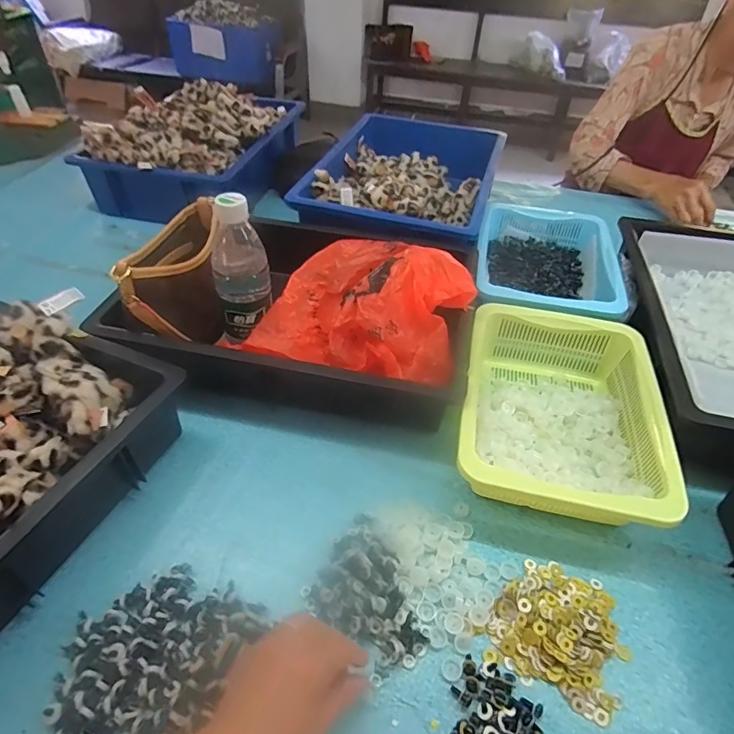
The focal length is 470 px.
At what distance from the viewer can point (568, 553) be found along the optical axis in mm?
468

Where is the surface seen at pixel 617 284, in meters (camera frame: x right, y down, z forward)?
(0.356, -0.117, 0.671)

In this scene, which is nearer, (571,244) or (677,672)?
(677,672)

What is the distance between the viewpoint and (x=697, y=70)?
1095mm

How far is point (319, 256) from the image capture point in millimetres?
662

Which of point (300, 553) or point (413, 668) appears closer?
point (413, 668)

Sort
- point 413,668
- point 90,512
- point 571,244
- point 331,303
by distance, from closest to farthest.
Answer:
point 413,668 < point 90,512 < point 331,303 < point 571,244

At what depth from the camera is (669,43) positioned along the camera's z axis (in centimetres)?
108.3

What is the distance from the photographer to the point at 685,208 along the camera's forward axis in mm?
930

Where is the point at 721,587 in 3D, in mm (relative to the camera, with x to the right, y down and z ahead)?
(339, 211, 451)

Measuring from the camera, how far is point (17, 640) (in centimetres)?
38.6

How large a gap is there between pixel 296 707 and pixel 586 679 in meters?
0.242

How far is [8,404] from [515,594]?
1.648ft

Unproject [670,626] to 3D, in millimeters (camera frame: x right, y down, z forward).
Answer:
(271, 232, 423)

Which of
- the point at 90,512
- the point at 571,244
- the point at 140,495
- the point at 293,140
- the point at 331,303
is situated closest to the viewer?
the point at 90,512

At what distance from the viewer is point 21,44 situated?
201.7cm

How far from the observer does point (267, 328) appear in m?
0.554

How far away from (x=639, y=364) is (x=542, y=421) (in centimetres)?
13.2

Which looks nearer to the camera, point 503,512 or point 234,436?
point 503,512

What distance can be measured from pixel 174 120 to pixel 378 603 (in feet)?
3.075

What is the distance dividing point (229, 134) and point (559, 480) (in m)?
0.877

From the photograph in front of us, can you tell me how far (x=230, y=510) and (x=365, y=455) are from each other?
157mm

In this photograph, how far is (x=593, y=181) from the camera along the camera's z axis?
1.107m
